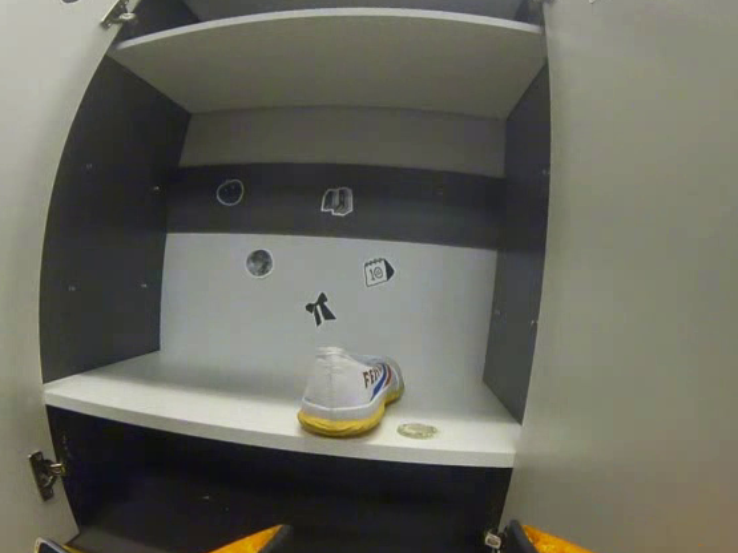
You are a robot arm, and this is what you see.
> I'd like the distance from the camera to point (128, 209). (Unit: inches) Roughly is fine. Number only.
20
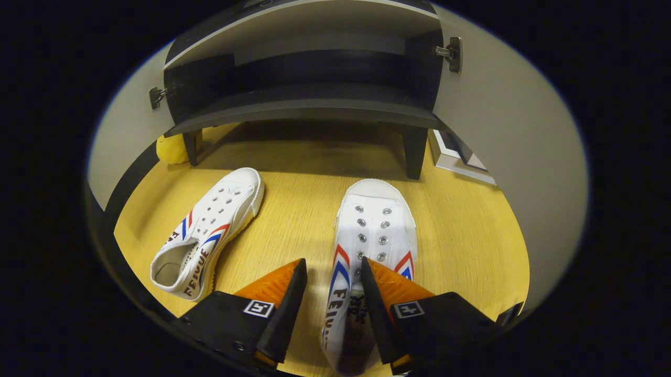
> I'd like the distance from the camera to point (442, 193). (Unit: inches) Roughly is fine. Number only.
9
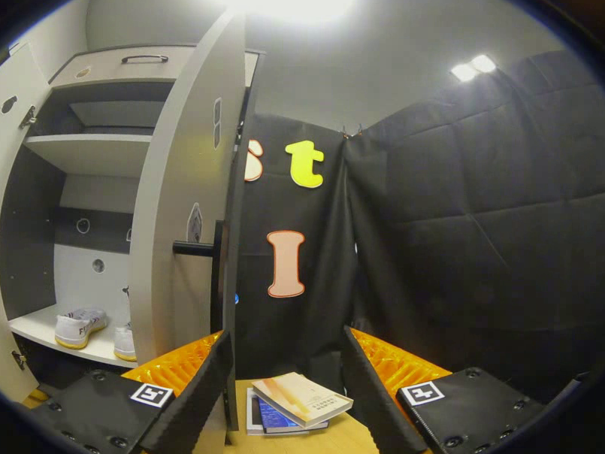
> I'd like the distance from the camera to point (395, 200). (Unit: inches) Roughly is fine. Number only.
35
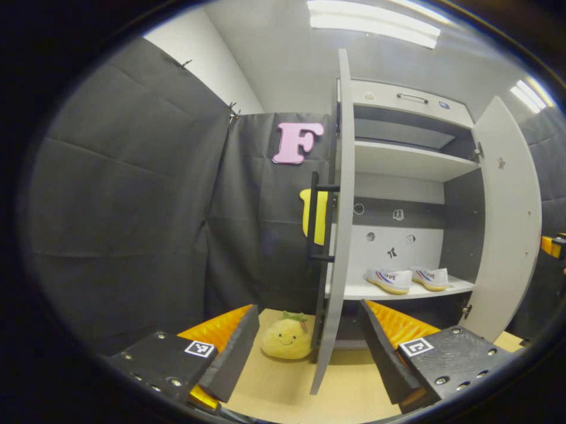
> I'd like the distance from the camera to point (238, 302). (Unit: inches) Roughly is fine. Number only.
42
